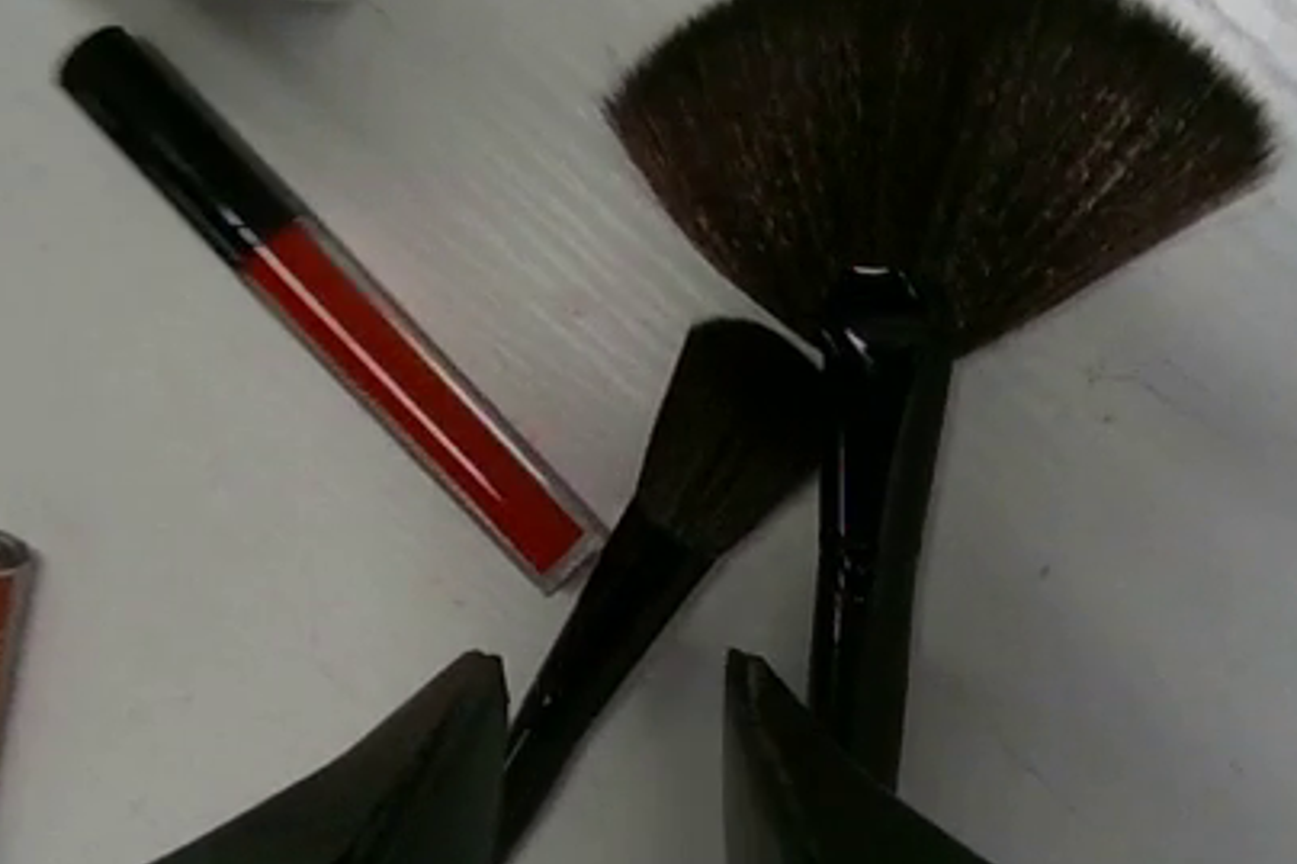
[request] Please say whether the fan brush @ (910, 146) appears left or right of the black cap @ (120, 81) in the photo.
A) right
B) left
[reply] A
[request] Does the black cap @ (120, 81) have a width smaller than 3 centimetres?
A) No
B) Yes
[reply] B
